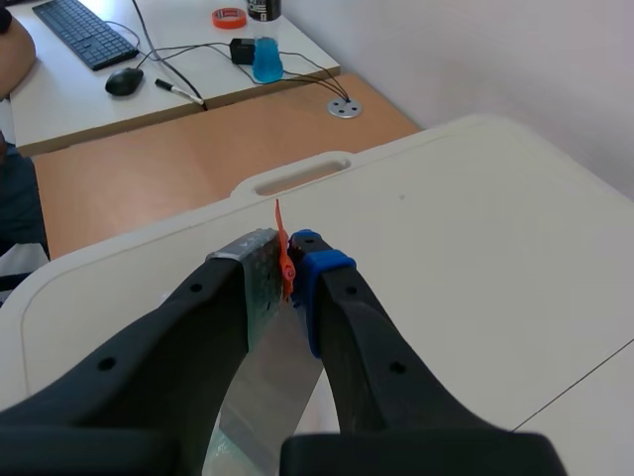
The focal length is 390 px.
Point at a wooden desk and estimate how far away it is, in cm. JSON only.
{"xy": [179, 149], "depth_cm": 74.5}
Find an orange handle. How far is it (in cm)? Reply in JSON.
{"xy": [284, 260], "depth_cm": 12.1}
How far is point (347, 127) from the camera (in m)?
0.821
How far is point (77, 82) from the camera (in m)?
0.830
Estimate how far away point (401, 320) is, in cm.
29.7
